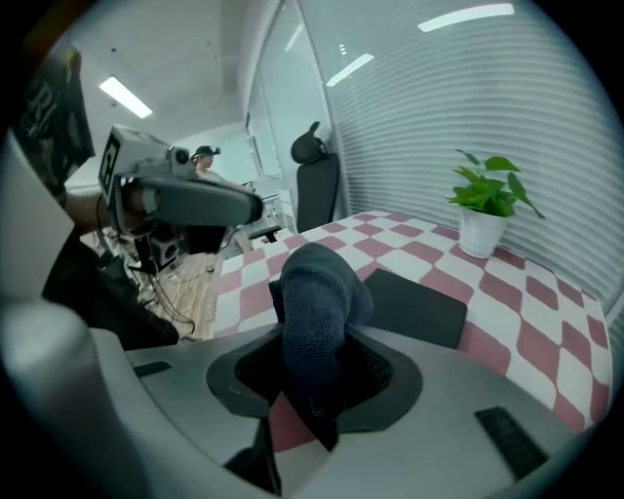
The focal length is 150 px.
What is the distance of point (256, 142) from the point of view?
2.155 meters

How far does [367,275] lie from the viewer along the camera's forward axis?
25.1 cm

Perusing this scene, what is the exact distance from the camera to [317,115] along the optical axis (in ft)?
2.119

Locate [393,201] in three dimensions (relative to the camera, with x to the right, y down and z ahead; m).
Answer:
(0.316, -0.190, 0.526)

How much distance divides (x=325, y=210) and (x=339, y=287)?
0.612m

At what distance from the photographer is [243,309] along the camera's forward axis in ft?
0.742

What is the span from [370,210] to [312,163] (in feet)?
1.306

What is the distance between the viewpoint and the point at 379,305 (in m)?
0.178

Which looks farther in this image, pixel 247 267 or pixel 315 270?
pixel 247 267

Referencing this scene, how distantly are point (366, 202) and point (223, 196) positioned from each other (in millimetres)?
685

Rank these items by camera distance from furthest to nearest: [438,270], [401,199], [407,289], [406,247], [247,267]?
[401,199], [247,267], [406,247], [438,270], [407,289]

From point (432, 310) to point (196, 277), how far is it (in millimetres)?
2743

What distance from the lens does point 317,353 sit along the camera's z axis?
7.4 cm

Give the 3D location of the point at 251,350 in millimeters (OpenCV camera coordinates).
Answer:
(-32, 51, 62)

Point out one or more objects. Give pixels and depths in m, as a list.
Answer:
- notebook (418,303): 0.163 m
- cloth (314,292): 0.095 m

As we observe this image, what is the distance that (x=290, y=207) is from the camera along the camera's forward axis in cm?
122.3

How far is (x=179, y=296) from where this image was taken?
1.569 m

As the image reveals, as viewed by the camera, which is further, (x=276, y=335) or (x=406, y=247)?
(x=406, y=247)
